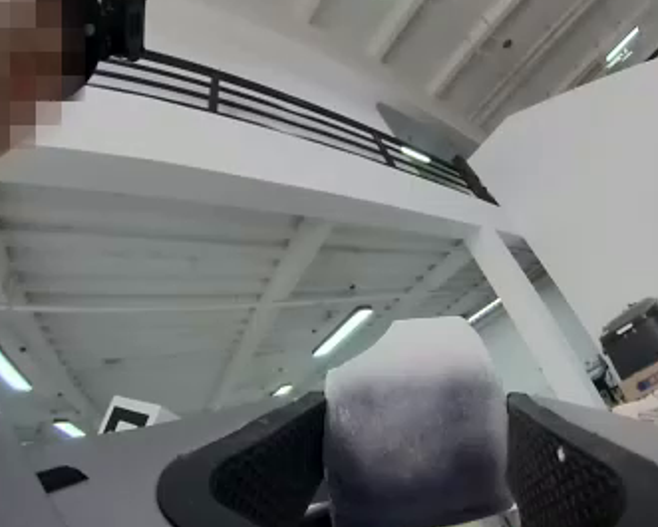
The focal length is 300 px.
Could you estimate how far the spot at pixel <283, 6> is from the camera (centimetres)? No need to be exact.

About 355 cm from the camera.

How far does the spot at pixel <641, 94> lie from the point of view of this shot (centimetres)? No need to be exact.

Around 163 cm.

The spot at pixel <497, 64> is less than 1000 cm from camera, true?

yes

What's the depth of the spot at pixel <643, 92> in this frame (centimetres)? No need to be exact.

The depth is 161 cm.

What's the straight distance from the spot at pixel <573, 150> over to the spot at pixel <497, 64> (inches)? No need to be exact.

About 150 in apart.

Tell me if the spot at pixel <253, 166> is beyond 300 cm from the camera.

no

